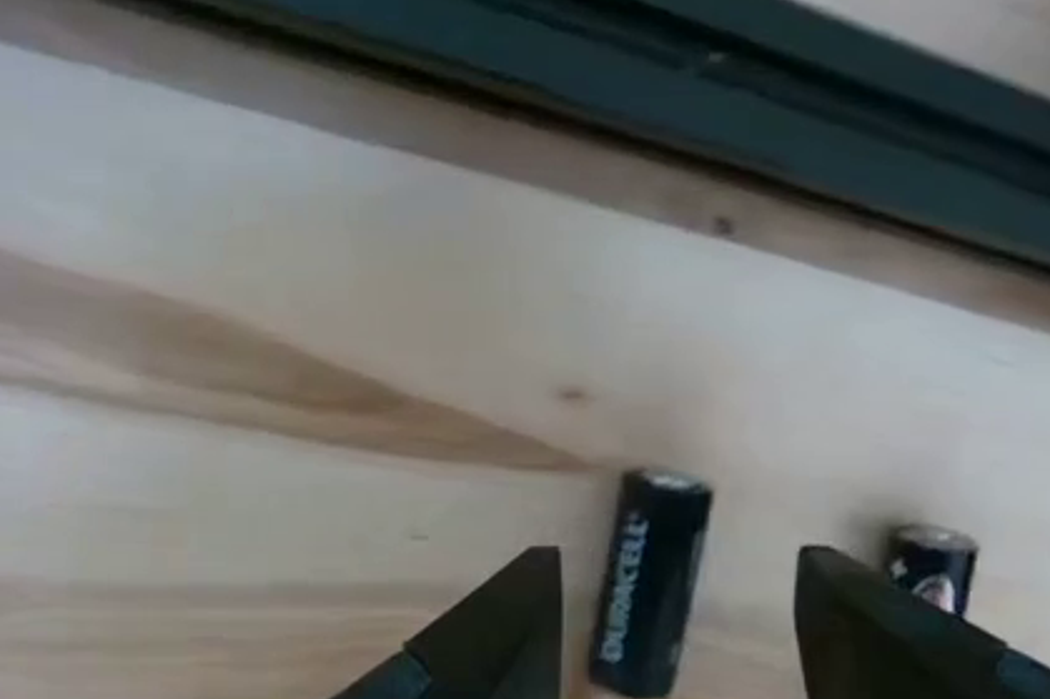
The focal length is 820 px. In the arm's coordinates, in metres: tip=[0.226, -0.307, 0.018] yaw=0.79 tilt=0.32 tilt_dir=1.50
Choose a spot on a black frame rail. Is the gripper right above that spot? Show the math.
Black frame rail: pixel (868, 103)
Where the gripper would land: (648, 555)
Offset right in the image ≈ 0.028 m
Offset up in the image ≈ 0.064 m
Image right, in the arm's axes = (cos(yaw), sin(yaw)) = (cos(0.79), sin(0.79)) = (0.704, 0.710)
Image up, in the arm's axes = (-sin(yaw), cos(yaw)) = (-0.710, 0.704)
Move = offset right × image right + offset up × image up = 0.028 × (0.704, 0.710) + 0.064 × (-0.710, 0.704) = (-0.026, 0.065) m
New position = tip + move = (0.226, -0.307) + (-0.026, 0.065) = (0.200, -0.242) m
Distance to move = √((-0.026)² + 0.065²) = 0.070 m
Lined up (within 0.02 m)? 0.070 ≥ 0.02, so no
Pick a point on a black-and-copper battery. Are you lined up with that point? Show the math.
Black-and-copper battery: pixel (640, 617)
Where the gripper would land: (648, 555)
Offset right in the image ≈ -0.001 m
Offset up in the image ≈ -0.011 m
Image right, in the arm's axes = (cos(yaw), sin(yaw)) = (cos(0.79), sin(0.79)) = (0.704, 0.710)
Image up, in the arm's axes = (-sin(yaw), cos(yaw)) = (-0.710, 0.704)
Move = offset right × image right + offset up × image up = -0.001 × (0.704, 0.710) + (-0.011) × (-0.710, 0.704) = (0.007, -0.008) m
New position = tip + move = (0.226, -0.307) + (0.007, -0.008) = (0.233, -0.315) m
Distance to move = √(0.007² + (-0.008)²) = 0.011 m
Lined up (within 0.02 m)? 0.011 < 0.02, so yes
